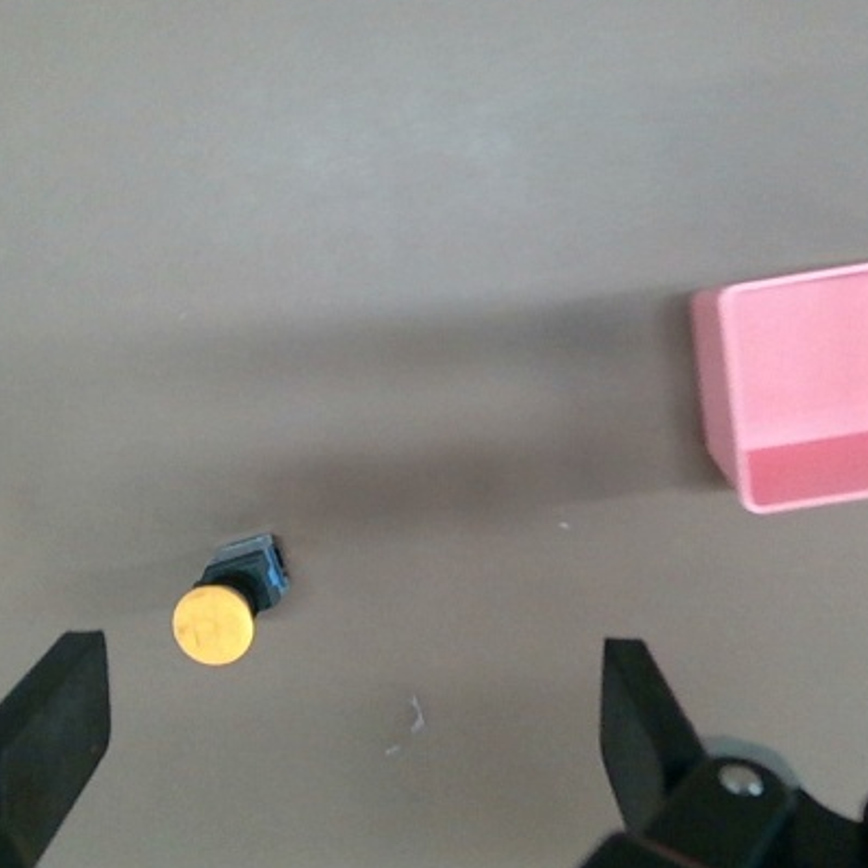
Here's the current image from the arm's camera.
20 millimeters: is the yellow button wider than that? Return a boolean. True
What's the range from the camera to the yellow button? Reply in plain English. Its depth is about 394 millimeters.
